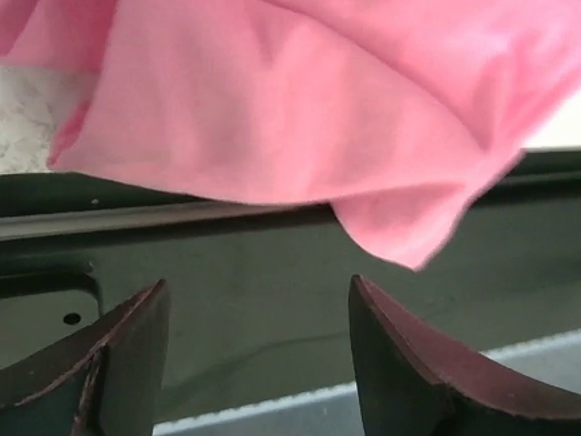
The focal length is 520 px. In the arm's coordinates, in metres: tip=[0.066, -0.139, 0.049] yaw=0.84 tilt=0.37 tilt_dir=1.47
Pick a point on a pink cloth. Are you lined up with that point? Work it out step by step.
Pink cloth: pixel (364, 60)
Going straight down, the gripper lands at: (216, 205)
Gap right in the picture ≈ 0.053 m
Gap up in the picture ≈ 0.044 m
Picture right, in the arm's axes = (cos(yaw), sin(yaw)) = (cos(0.84), sin(0.84)) = (0.667, 0.745)
Picture up, in the arm's axes = (-sin(yaw), cos(yaw)) = (-0.745, 0.667)
Move = gap right × picture right + gap up × picture up = 0.053 × (0.667, 0.745) + 0.044 × (-0.745, 0.667) = (0.003, 0.069) m
New position = tip + move = (0.066, -0.139) + (0.003, 0.069) = (0.069, -0.070) m
Length of the move = √(0.003² + 0.069²) = 0.069 m
Lined up (within 0.02 m)? 0.069 ≥ 0.02, so no
